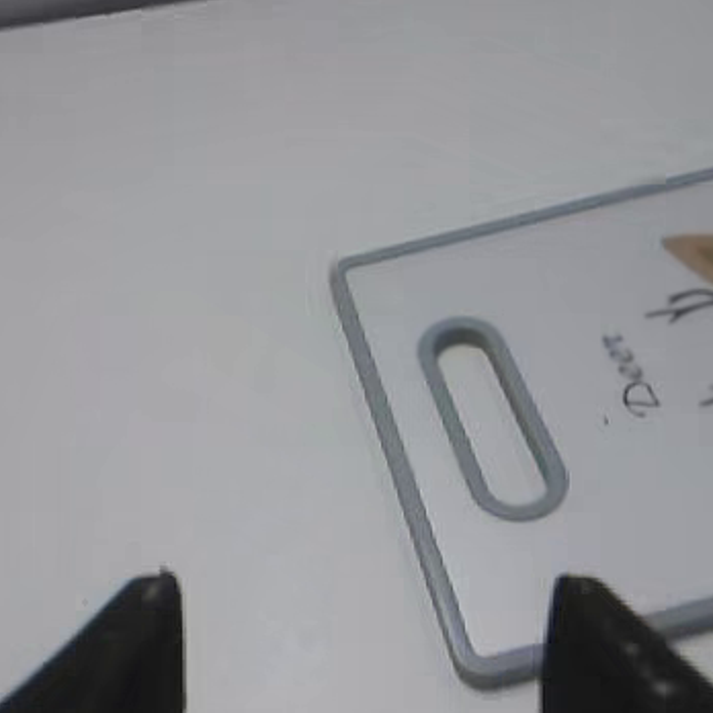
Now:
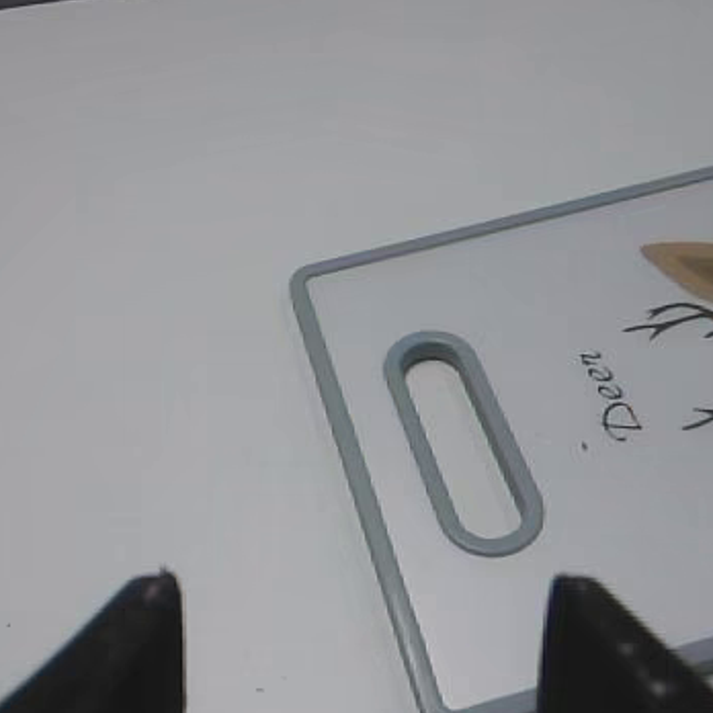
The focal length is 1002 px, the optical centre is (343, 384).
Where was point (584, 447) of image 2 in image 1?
[606, 422]
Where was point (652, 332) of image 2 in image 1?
[671, 317]
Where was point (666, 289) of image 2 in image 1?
[685, 278]
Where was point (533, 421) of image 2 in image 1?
[558, 398]
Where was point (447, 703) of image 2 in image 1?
[476, 650]
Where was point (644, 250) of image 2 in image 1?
[664, 242]
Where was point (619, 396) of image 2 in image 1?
[639, 375]
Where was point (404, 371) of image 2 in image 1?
[436, 354]
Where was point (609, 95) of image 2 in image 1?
[631, 97]
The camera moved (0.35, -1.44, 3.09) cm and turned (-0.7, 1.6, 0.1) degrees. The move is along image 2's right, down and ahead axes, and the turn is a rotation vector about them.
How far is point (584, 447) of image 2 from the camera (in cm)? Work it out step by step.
Match in image 1: (606, 422)
Lens distortion: small
Without the rotation = (606, 422) rotated by (0.7, -1.6, -0.1) degrees = (576, 409)
Shift in y = 409 - 447 = -38 px
Pixels from centre = 409 - 384 = 25 px
Depth = (focal length * move down - pixels from centre * move ahead) / shift = (1002 * (-1.44) - 25 * 3.09) / (-38) = (-1442.88 - 77.25) / (-38) = -1520.13 / (-38) = 40.0 cm
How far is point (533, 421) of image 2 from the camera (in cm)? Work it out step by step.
Match in image 1: (558, 398)
Lens distortion: small
Without the rotation = (558, 398) rotated by (0.7, -1.6, -0.1) degrees = (529, 385)
Shift in y = 385 - 421 = -36 px
Pixels from centre = 385 - 384 = 1 px
Depth = (focal length * move down - pixels from centre * move ahead) / shift = (1002 * (-1.44) - 1 * 3.09) / (-36) = (-1442.88 - 3.09) / (-36) = -1445.97 / (-36) = 40.2 cm
